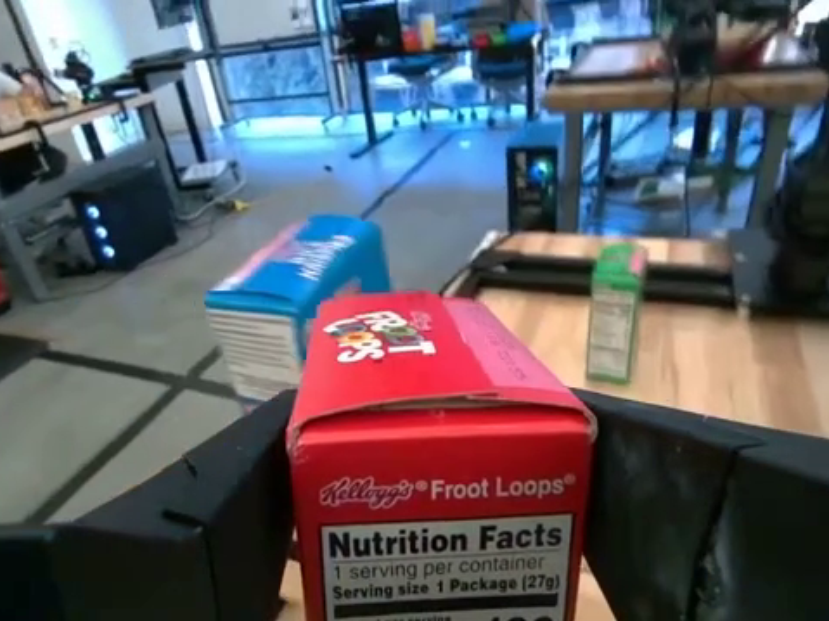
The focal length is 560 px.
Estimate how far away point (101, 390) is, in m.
2.115
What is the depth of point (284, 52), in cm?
488.1
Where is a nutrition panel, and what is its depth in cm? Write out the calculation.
Location: (435, 554)
Endpoints: (324, 568), (568, 568)
Apparent size = 568 - 324 = 244 px
Real size ≈ 3.7 cm
Depth = focal length * real size / apparent size = 560 * 3.7 / 244 = 8.5 cm
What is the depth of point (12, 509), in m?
1.624
